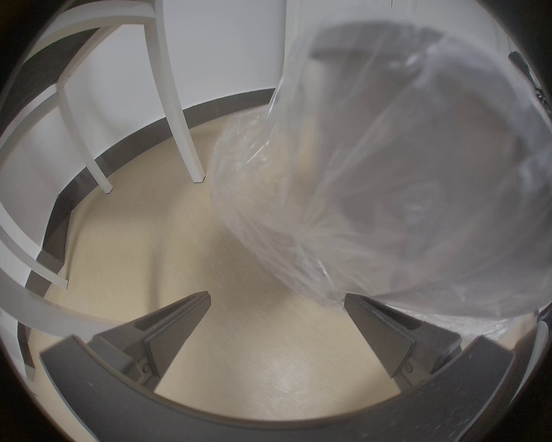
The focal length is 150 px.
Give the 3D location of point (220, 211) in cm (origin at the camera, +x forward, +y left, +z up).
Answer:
(28.4, 10.9, 2.1)

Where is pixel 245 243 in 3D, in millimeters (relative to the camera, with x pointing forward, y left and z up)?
(246, 51, -37)

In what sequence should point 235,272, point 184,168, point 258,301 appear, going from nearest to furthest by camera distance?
point 258,301, point 235,272, point 184,168

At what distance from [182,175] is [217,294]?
32.7 cm

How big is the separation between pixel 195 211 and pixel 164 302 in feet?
0.591

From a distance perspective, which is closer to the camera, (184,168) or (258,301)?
(258,301)

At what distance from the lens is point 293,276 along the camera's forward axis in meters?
0.219

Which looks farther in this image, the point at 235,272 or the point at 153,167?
the point at 153,167

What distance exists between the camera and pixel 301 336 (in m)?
0.169

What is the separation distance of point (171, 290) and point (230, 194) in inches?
8.58

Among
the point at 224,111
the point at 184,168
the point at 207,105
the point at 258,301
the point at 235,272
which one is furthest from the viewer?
the point at 224,111

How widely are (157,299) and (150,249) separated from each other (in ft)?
0.332

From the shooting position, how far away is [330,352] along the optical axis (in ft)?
0.506

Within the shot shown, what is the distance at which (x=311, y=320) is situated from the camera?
0.183m

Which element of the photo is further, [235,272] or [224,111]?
[224,111]

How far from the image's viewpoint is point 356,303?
7.6 centimetres

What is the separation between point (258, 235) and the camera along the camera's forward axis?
256 millimetres

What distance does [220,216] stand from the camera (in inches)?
10.91

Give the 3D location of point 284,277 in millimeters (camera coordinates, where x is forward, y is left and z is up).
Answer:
(217, -13, -85)

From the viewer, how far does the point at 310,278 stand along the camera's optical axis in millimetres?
216

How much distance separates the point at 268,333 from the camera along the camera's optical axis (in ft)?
0.562

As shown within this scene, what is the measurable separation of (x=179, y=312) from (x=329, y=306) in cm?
20.0

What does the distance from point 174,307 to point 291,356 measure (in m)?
0.177
